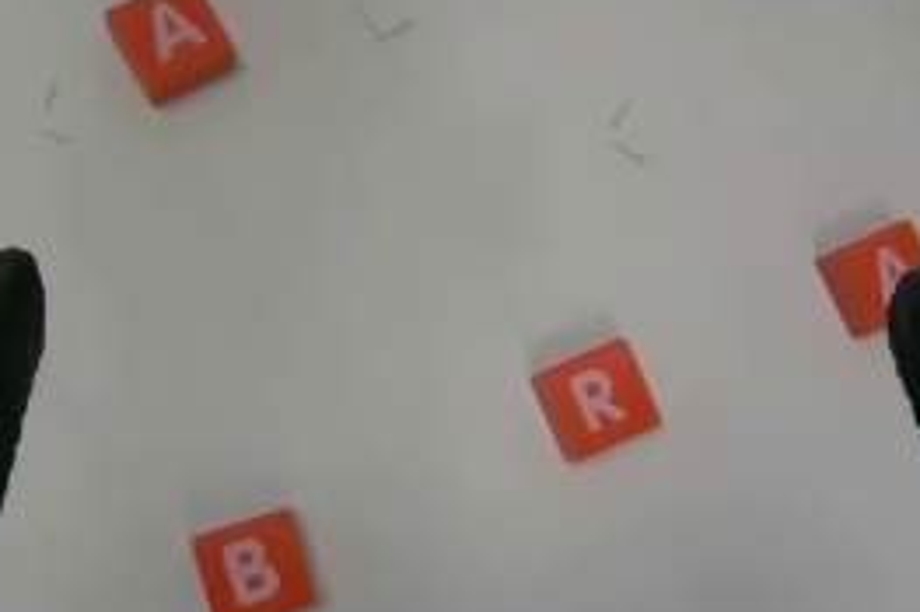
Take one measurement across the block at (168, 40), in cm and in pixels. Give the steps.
True size ~ 3.0 cm
Edge pixels: (126, 62), (214, 18)
Size in the image = sqrt((214 - 126)**2 + (62 - 18)**2) = 98 px
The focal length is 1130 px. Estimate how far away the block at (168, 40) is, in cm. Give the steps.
Depth = focal length * true size / size in the image = 1130 * 3.0 / 98 = 34.6 cm
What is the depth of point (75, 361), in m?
0.34
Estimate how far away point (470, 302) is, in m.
0.36
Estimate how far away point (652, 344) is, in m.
0.37
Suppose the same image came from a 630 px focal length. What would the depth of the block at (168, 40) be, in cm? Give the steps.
Depth = focal length * true size / size in the image = 630 * 3.0 / 98 = 19.3 cm
